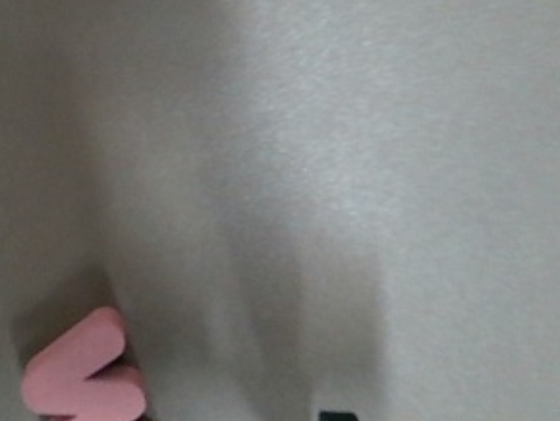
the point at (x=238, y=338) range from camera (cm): 16
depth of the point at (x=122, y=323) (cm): 16
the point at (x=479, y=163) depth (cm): 16
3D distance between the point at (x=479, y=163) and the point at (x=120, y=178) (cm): 7
